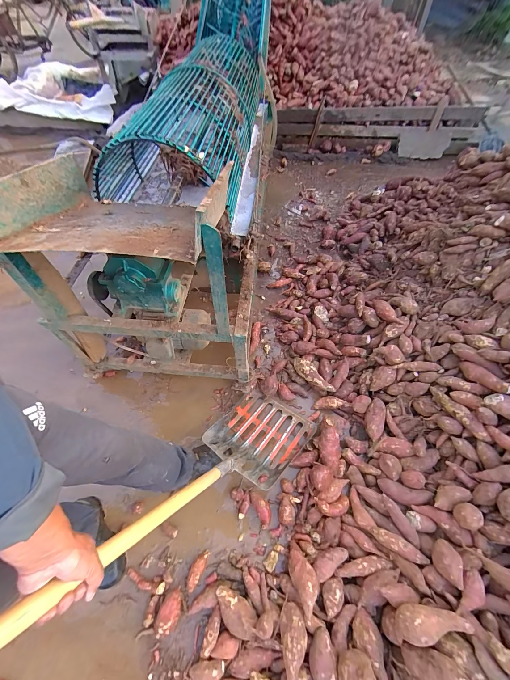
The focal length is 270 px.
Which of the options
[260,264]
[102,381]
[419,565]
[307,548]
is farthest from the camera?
[260,264]

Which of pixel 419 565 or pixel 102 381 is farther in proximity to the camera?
pixel 102 381

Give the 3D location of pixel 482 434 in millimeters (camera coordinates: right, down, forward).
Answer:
(740, 305, 878)

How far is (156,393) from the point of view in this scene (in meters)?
1.275

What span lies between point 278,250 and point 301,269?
0.271 metres

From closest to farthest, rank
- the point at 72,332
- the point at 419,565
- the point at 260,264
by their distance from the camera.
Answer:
the point at 419,565 → the point at 72,332 → the point at 260,264

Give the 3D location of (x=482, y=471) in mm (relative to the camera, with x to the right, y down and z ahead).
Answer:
(719, 416, 857)

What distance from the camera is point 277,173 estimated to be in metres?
2.479

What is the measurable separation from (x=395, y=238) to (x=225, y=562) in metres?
1.814

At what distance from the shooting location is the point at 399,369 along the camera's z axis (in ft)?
3.768

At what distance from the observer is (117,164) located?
123.1 cm

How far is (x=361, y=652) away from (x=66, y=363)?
1649mm

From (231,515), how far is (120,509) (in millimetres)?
419

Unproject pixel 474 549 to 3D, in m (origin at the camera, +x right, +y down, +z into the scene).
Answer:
(0.627, 0.596, 0.773)

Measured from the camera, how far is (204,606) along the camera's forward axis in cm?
83.3

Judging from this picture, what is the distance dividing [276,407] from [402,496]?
55.6cm

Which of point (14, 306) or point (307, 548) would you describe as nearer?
point (307, 548)

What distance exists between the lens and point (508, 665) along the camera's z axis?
0.611 m

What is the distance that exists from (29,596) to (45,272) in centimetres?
79.9

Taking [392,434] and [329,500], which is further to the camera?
[392,434]

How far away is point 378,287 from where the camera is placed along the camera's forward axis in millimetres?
1409

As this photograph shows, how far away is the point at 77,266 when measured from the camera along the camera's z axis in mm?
1057

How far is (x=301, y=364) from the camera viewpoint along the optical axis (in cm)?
123.2
